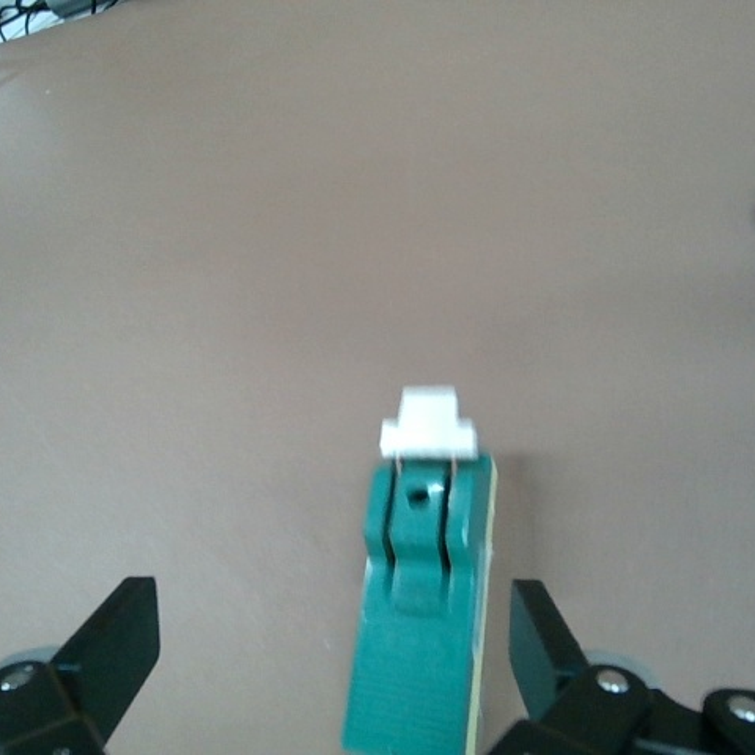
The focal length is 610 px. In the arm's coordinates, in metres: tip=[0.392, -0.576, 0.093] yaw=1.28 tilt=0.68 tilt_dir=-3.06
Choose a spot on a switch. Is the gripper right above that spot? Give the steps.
Switch: pixel (422, 607)
Where the gripper would land: (402, 648)
Error right in the image ≈ 0.009 m
Error up in the image ≈ 0.014 m
Image right, in the arm's axes = (cos(yaw), sin(yaw)) = (cos(1.28), sin(1.28)) = (0.287, 0.958)
Image up, in the arm's axes = (-sin(yaw), cos(yaw)) = (-0.958, 0.287)
Move = error right × image right + error up × image up = 0.009 × (0.287, 0.958) + 0.014 × (-0.958, 0.287) = (-0.011, 0.013) m
Target = tip + move = (0.392, -0.576) + (-0.011, 0.013) = (0.381, -0.563) m
Length of the move = √((-0.011)² + 0.013²) = 0.017 m
Lined up (within 0.02 m)? 0.017 < 0.02, so yes
